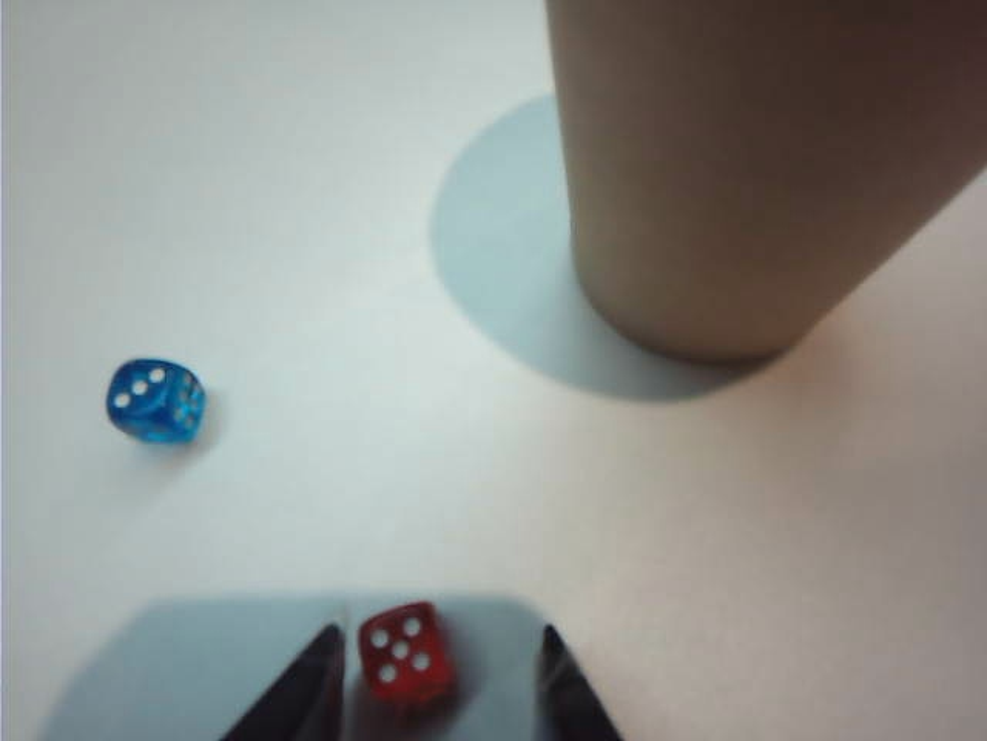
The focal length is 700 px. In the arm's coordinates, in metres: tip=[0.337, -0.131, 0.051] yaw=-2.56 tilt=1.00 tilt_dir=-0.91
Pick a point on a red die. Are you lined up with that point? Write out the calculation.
Red die: pixel (406, 653)
Where the gripper would land if lowered straight down: (448, 659)
Gap right in the image ≈ -0.006 m
Gap up in the image ≈ 0.000 m
Image right, in the arm's axes = (cos(yaw), sin(yaw)) = (cos(-2.56), sin(-2.56)) = (-0.836, -0.549)
Image up, in the arm's axes = (-sin(yaw), cos(yaw)) = (0.549, -0.836)
Move = gap right * image right + gap up * image up = -0.006 * (-0.836, -0.549) + 0.000 * (0.549, -0.836) = (0.005, 0.003) m
New position = tip + move = (0.337, -0.131) + (0.005, 0.003) = (0.342, -0.128) m
Length of the move = sqrt(0.005^2 + 0.003^2) = 0.006 m
Lined up (within 0.02 m)? 0.006 < 0.02, so yes
